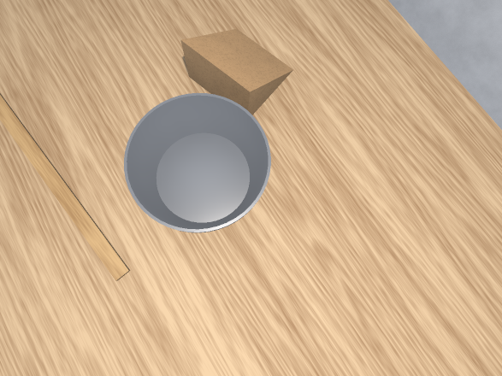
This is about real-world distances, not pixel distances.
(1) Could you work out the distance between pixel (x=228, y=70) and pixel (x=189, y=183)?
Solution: 9.8 centimeters.
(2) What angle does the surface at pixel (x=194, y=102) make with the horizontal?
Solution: 84 degrees.
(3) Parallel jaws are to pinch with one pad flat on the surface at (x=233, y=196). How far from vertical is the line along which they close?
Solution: 0 degrees.
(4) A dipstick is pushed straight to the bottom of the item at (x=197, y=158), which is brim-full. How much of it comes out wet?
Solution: 4.6 centimeters.
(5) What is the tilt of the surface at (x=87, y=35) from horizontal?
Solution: 0 degrees.
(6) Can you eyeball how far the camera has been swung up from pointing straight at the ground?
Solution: 14 degrees.
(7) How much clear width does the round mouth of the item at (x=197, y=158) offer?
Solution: 10.3 centimeters.
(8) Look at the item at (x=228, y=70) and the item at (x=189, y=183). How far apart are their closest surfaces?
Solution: 1.2 centimeters.
